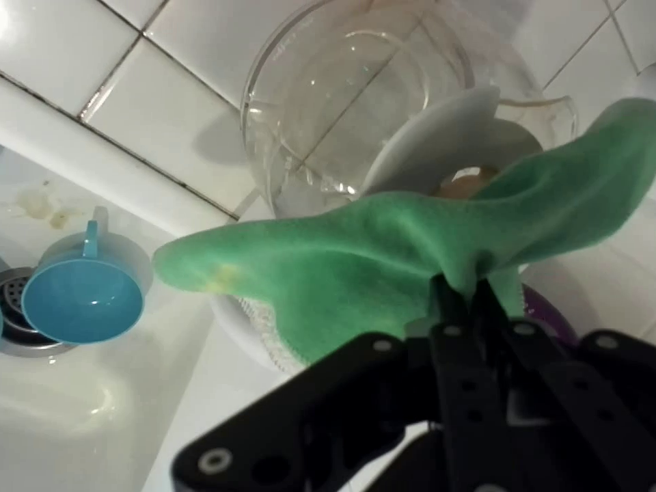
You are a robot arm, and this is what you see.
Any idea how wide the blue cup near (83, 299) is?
The real width of the blue cup near (83, 299) is roughly 4.1 in.
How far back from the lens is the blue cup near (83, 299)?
In this image, the depth of the blue cup near (83, 299) is roughly 19.4 in.
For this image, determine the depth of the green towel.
Looking through the camera, the green towel is about 6.9 in away.
